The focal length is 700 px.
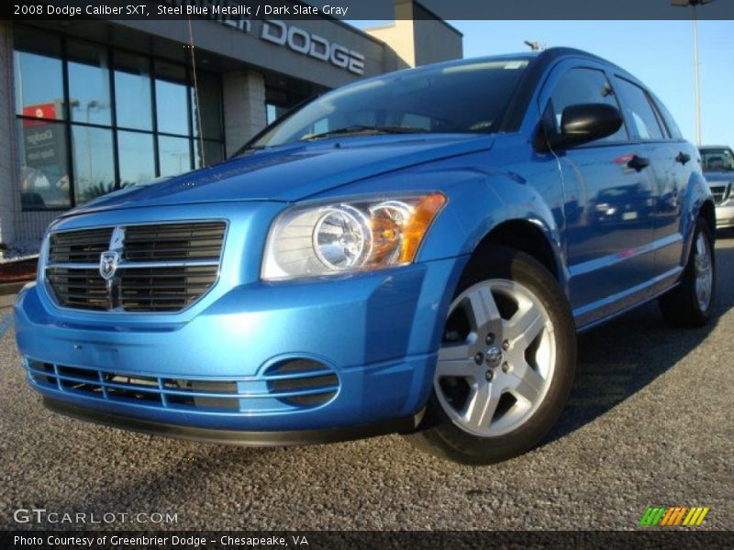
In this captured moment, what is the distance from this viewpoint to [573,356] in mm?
2752

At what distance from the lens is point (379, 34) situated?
21.9m

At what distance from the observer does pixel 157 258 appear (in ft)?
7.44

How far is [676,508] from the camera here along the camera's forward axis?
218 cm

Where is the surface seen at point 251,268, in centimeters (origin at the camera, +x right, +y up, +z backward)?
(-35, 2, -212)

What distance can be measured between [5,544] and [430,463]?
140 cm

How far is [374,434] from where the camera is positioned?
216 cm

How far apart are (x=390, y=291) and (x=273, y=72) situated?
51.9 ft

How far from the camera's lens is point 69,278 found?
2553 millimetres

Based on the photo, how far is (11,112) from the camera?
476 inches

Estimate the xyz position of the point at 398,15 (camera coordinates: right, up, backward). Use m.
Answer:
(0.98, 8.09, -21.88)

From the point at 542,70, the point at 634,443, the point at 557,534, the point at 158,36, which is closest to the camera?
the point at 557,534

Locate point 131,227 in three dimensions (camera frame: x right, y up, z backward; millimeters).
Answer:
(-787, 158, -2354)

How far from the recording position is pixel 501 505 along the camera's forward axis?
222 centimetres

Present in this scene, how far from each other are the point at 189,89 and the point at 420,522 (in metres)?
15.6

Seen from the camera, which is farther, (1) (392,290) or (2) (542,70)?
(2) (542,70)

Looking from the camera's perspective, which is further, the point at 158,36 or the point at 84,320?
the point at 158,36

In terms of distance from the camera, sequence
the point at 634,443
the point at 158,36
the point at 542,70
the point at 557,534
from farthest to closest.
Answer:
the point at 158,36 → the point at 542,70 → the point at 634,443 → the point at 557,534

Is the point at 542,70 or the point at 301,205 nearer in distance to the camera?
the point at 301,205

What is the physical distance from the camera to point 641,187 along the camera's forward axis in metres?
3.78

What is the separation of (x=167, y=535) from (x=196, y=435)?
0.31 meters

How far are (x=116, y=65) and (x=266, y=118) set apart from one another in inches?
173

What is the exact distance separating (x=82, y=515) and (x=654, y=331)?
394 centimetres
